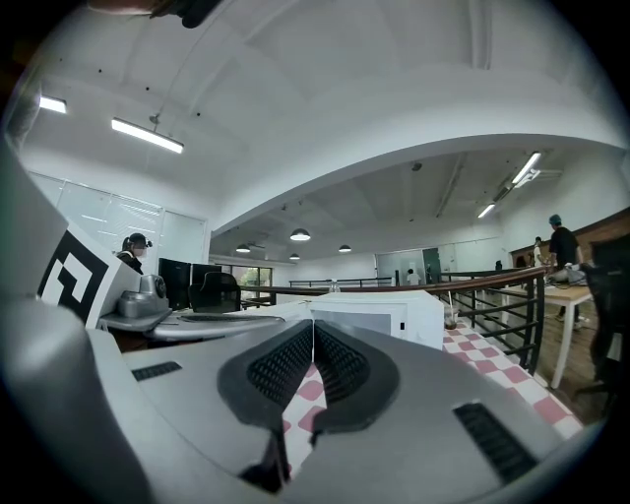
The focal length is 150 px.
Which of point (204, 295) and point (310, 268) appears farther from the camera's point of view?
point (310, 268)

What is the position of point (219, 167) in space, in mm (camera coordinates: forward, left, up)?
(2975, 2376, 2027)

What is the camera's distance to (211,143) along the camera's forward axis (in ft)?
7.503

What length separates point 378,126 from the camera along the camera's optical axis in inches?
47.91

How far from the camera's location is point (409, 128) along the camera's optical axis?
103.9 cm

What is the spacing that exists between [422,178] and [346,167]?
312.6 cm

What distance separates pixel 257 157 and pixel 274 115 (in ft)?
2.712

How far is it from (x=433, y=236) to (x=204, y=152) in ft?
23.329

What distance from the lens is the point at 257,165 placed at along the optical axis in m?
2.365

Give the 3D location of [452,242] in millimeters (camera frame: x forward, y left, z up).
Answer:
(4103, -4713, 283)

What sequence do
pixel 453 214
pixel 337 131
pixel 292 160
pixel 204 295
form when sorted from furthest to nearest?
pixel 453 214 → pixel 292 160 → pixel 337 131 → pixel 204 295

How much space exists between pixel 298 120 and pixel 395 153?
1.773 meters

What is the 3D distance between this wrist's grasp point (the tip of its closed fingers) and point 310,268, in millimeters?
5693

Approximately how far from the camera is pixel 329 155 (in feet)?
4.922

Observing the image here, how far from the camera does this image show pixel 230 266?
5.504 m

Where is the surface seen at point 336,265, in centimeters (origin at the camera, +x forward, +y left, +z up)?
(594.2, -79.7, -58.7)

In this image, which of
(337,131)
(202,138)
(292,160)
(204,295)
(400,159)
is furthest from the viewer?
(202,138)

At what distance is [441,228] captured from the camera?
14.320ft

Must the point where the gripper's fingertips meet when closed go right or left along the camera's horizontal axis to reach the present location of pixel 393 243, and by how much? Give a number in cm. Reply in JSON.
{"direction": "right", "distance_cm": 285.8}

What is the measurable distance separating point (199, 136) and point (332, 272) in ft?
18.903

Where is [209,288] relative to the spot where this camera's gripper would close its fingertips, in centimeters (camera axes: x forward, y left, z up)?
(93.6, 86.8, -25.9)

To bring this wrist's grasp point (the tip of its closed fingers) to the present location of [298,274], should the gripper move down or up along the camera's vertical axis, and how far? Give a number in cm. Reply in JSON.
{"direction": "down", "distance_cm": 87.6}

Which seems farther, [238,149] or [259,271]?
[259,271]

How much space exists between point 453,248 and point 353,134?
16.972ft

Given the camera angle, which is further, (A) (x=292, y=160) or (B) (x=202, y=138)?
(B) (x=202, y=138)

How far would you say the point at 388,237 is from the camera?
5.283 m

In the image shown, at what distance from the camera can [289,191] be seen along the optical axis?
1.754 meters
